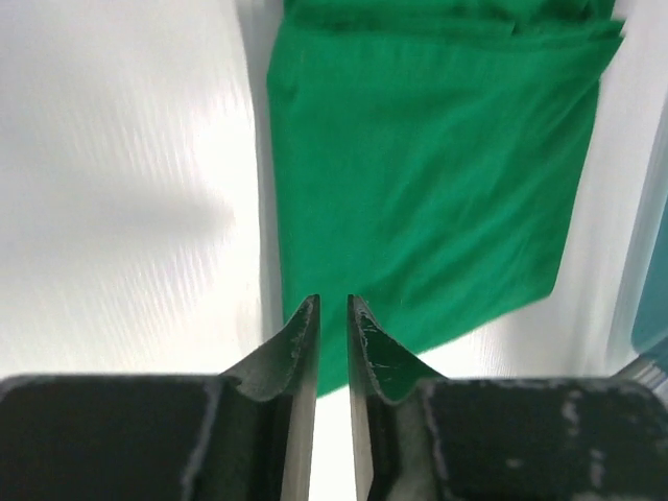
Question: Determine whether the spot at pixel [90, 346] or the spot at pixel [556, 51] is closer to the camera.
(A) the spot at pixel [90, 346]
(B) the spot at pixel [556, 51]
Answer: (A) the spot at pixel [90, 346]

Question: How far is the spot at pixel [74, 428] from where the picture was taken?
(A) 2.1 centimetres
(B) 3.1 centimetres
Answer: (B) 3.1 centimetres

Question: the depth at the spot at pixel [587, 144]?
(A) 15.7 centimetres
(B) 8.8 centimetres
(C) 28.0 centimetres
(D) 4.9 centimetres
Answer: (C) 28.0 centimetres

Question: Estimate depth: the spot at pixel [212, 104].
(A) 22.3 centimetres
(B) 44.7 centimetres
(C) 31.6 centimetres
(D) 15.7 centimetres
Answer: (D) 15.7 centimetres

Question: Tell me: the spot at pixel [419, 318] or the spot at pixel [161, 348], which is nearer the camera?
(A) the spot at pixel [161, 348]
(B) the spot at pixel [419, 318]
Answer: (A) the spot at pixel [161, 348]

